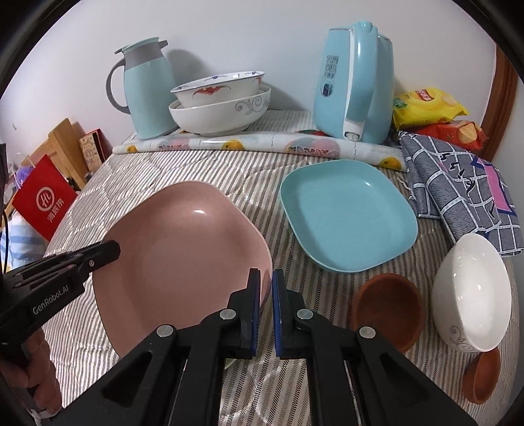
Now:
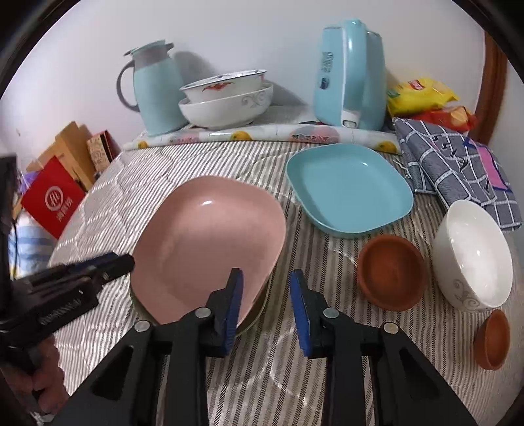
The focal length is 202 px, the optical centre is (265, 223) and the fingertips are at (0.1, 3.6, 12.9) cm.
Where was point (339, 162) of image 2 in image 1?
[339, 183]
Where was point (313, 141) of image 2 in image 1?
[312, 154]
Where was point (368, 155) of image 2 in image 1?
[371, 175]
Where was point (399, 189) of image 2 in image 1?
[403, 217]
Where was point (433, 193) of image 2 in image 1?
[437, 217]
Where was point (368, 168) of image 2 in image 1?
[371, 191]
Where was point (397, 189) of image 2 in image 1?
[400, 217]
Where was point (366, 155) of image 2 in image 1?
[369, 175]
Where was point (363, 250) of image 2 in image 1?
[360, 293]
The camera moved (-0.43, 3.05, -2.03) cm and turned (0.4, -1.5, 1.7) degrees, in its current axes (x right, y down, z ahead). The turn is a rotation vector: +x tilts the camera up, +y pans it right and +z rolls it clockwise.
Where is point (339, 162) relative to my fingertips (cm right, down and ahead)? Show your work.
Same point in image 1: (339, 183)
Lens distortion: too large to triangulate
Estimated depth: about 25.7 cm
Right of the camera: about 10.2 cm
Down from the camera: about -8.4 cm
From the fingertips = (right, down, depth) - fingertips = (10.2, -8.4, 25.7) - (0.1, 3.6, 12.9) = (10.1, -12.0, 12.8) cm
Would the fingertips close on that exact spot? no
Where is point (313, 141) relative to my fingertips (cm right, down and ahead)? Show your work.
Same point in image 1: (312, 154)
Lens distortion: too large to triangulate
Estimated depth: about 30.2 cm
Right of the camera: about 7.8 cm
Down from the camera: about -13.3 cm
From the fingertips = (right, down, depth) - fingertips = (7.8, -13.3, 30.2) - (0.1, 3.6, 12.9) = (7.7, -16.9, 17.3) cm
Would the fingertips close on that exact spot? no
